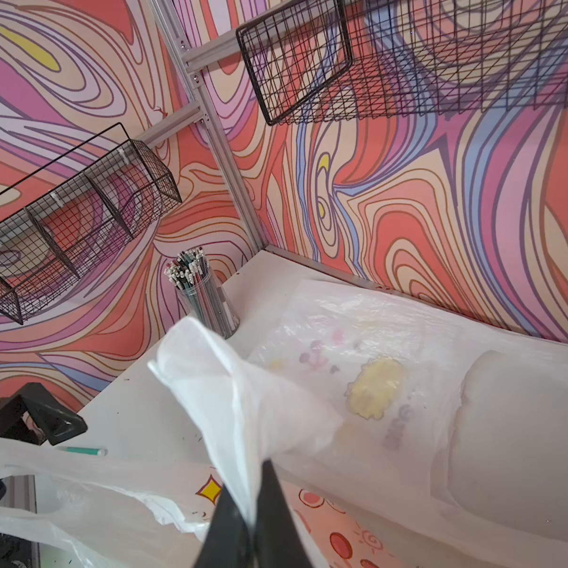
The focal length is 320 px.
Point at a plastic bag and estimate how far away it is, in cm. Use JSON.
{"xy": [379, 351], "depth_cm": 53.0}
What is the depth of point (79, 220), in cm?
66.7
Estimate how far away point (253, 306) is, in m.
0.75
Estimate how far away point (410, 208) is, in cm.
51.4
